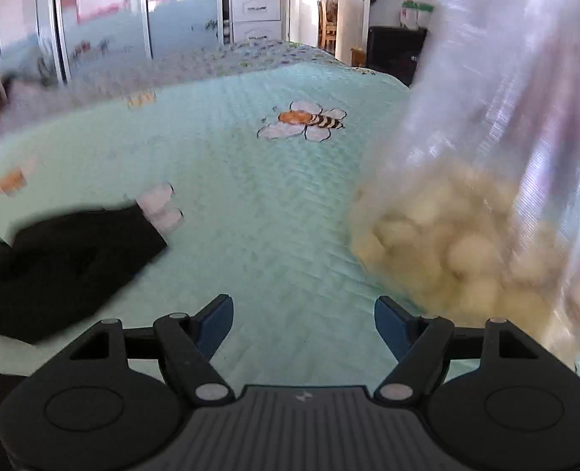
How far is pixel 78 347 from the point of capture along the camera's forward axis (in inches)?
2.70

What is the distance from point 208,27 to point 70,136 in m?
1.835

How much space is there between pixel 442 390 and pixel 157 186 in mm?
368

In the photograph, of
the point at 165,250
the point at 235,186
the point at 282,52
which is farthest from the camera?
the point at 282,52

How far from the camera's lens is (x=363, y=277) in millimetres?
240

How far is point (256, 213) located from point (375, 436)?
10.69 inches

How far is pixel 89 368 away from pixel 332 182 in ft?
1.034

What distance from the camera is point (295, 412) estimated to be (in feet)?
0.171

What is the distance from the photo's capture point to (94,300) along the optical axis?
0.691 ft

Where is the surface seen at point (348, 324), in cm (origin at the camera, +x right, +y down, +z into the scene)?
(4.0, 6.1, 20.9)

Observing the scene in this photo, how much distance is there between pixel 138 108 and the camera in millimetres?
611

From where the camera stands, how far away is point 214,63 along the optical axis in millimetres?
941

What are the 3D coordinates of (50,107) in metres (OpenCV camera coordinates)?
(-0.852, -0.435, 0.794)

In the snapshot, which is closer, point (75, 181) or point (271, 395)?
point (271, 395)

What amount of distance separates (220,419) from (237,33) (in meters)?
2.389

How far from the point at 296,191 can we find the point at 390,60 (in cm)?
141.3

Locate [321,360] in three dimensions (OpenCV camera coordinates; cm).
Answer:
(1.9, 8.0, 18.9)

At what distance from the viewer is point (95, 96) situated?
77.8 centimetres

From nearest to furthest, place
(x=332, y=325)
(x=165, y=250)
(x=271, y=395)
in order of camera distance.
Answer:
(x=271, y=395) < (x=332, y=325) < (x=165, y=250)

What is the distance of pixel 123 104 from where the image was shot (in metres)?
0.658

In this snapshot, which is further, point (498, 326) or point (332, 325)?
point (332, 325)

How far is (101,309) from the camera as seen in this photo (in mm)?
215

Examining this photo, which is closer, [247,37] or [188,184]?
[188,184]
